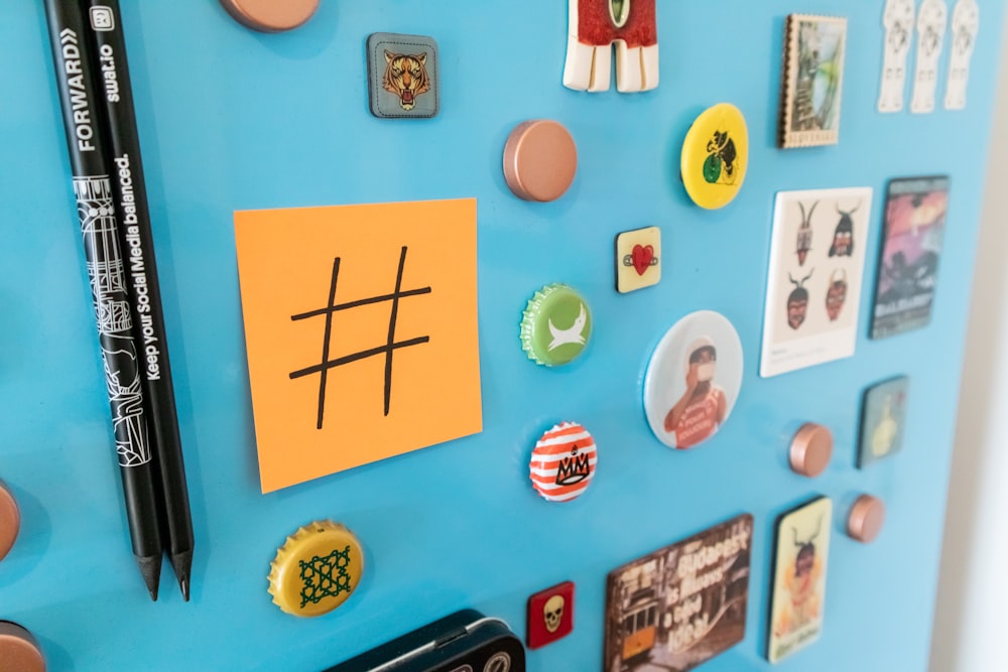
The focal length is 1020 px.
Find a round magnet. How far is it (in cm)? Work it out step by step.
Pixel: (693, 380)
Endpoints: (672, 447), (715, 312)
Span in the image = sqrt((715 - 672)**2 + (447 - 312)**2) = 142 px
Physical span ~ 5.1 cm
Depth = focal length * physical span / span in the image = 1020 * 5.1 / 142 = 36.6 cm
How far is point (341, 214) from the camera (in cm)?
28.0
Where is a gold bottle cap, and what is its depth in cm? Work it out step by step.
Pixel: (316, 569)
Endpoints: (279, 607), (352, 532)
Span in the image = sqrt((352 - 279)**2 + (607 - 532)**2) = 105 px
Physical span ~ 3.0 cm
Depth = focal length * physical span / span in the image = 1020 * 3.0 / 105 = 29.1 cm
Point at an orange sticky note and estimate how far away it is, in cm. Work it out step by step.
Pixel: (358, 332)
Endpoints: (322, 476), (390, 204)
Span in the image = sqrt((390 - 322)**2 + (476 - 204)**2) = 280 px
Physical span ~ 7.9 cm
Depth = focal length * physical span / span in the image = 1020 * 7.9 / 280 = 28.8 cm
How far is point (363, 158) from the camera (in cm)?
28.3
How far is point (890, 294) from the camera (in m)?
0.436
